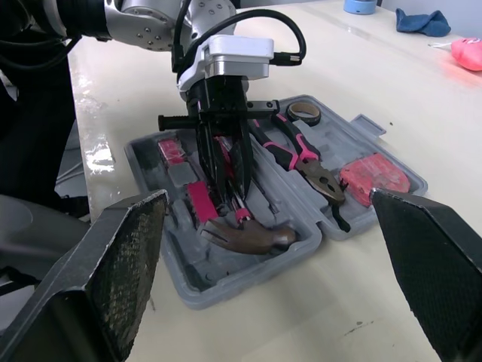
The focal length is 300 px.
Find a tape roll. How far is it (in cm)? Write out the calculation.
Position in the image: (306, 111)
Edge pixels: (287, 107), (320, 116)
Span in the image = sqrt((320 - 287)^2 + (116 - 107)^2) = 34 px
Real span: about 4.1 cm
Depth = focal length * real span / span in the image = 300 * 4.1 / 34 = 36.2 cm
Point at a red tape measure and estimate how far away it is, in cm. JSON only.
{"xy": [373, 174], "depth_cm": 28.2}
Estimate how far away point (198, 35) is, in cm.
25.6
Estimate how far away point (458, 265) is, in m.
0.062
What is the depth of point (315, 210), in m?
0.251
